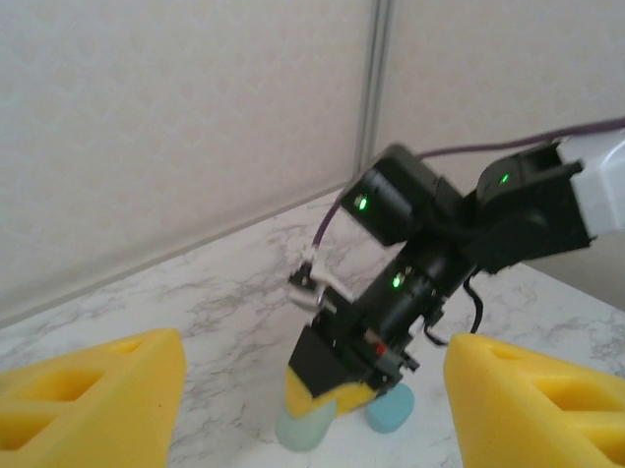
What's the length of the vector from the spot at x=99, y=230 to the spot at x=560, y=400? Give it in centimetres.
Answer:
64.0
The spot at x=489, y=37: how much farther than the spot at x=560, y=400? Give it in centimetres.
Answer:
60.3
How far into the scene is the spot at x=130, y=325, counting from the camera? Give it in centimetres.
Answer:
52.9
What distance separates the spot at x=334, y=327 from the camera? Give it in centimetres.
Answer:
30.5
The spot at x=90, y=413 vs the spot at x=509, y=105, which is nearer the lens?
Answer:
spot at x=90, y=413
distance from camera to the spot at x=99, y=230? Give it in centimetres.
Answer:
58.7
